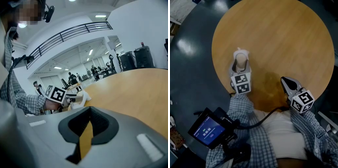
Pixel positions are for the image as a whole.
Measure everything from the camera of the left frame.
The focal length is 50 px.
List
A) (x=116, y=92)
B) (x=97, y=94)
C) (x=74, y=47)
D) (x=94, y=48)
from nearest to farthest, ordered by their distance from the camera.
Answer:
(x=116, y=92), (x=97, y=94), (x=74, y=47), (x=94, y=48)

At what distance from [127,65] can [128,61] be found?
194 mm

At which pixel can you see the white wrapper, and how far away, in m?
[85,96], 0.293 m

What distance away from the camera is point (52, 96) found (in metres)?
0.184

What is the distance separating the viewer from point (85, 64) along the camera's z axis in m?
4.215

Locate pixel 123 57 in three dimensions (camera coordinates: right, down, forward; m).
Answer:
(1.567, -1.083, 1.503)

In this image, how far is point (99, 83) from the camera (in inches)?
21.69

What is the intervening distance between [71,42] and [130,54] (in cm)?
249.8

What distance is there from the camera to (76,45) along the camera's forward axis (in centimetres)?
189.4

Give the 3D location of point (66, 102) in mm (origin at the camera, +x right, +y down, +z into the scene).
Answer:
(-79, 83, 216)

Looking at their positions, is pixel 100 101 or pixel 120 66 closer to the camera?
pixel 100 101

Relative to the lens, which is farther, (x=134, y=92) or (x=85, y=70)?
(x=85, y=70)

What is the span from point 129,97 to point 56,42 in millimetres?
3066

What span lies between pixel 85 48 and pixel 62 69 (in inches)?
105.25

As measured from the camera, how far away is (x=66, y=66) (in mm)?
4135

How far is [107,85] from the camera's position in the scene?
0.393 m

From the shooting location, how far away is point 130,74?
0.340 meters

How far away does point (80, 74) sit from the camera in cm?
444.5
